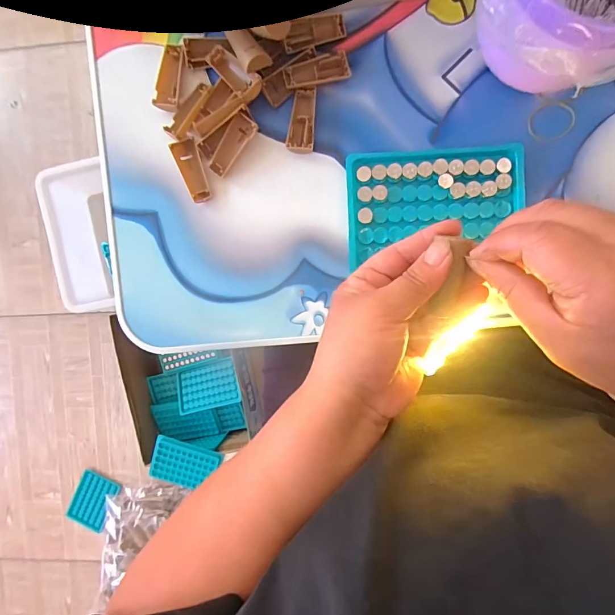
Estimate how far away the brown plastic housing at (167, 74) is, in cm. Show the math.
Edge pixels: (177, 45), (163, 110)
Physical size ≈ 5.4 cm
Size in the image = √((177 - 163)² + (110 - 45)²) = 66 px
Focal length ≈ 380 px
Distance = focal length × physical size / size in the image = 380 × 5.4 / 66 = 31.1 cm
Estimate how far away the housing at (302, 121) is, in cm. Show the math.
Edge pixels: (304, 89), (299, 153)
Physical size ≈ 5.0 cm
Size in the image = √((304 - 299)² + (153 - 89)²) = 64 px
Distance = focal length × physical size / size in the image = 380 × 5.0 / 64 = 29.7 cm
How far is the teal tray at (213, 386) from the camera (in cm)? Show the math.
Edge pixels: (177, 393), (237, 379)
Physical size ≈ 12.8 cm
Size in the image = √((237 - 177)² + (393 - 379)²) = 62 px
Distance = focal length × physical size / size in the image = 380 × 12.8 / 62 = 78.5 cm
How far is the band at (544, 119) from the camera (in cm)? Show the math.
Edge pixels: (526, 119), (576, 119)
Physical size ≈ 3.7 cm
Size in the image = 576 - 526 = 50 px
Distance = focal length × physical size / size in the image = 380 × 3.7 / 50 = 28.1 cm
